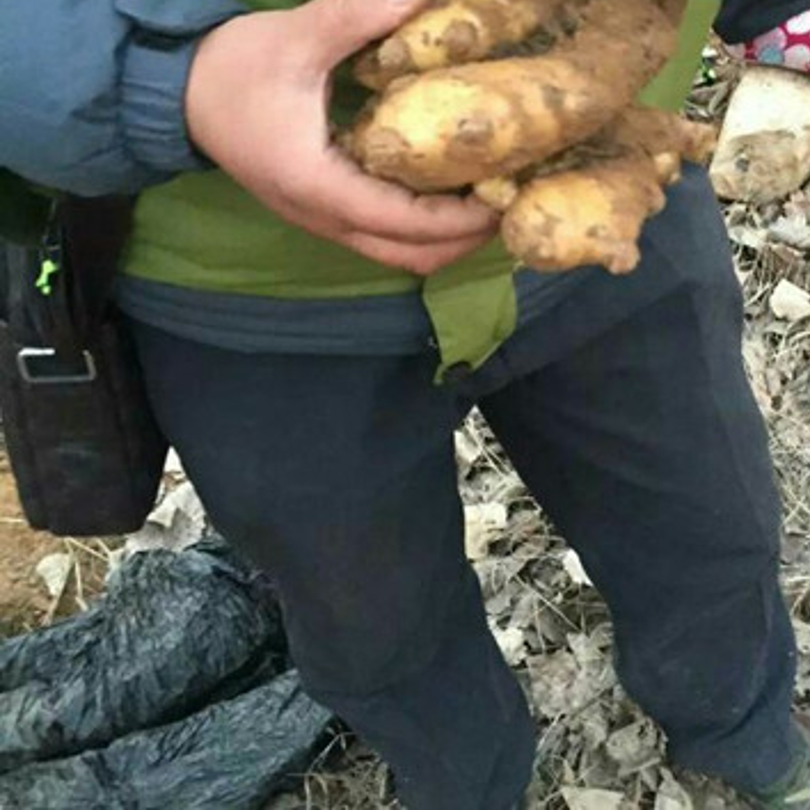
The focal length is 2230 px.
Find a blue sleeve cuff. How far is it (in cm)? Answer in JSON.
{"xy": [159, 110], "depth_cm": 99.2}
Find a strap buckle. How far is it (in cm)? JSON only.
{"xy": [53, 367], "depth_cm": 118.7}
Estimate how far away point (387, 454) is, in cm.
120.9
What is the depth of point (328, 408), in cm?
117.7
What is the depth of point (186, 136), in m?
1.00
